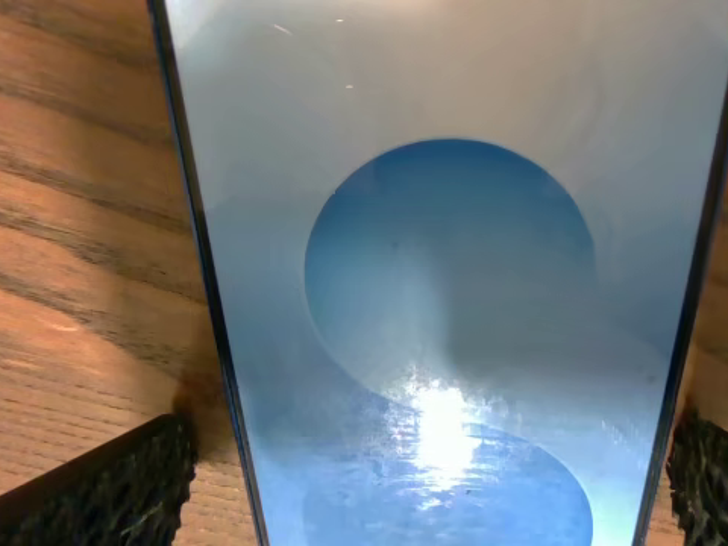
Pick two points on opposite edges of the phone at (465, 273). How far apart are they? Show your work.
Real size ~ 7.9 cm
Edges: (203, 273), (702, 273)
Apparent size = 702 - 203 = 499 px
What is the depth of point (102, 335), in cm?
8.6
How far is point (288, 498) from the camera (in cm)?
9.1
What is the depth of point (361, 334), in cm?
7.8
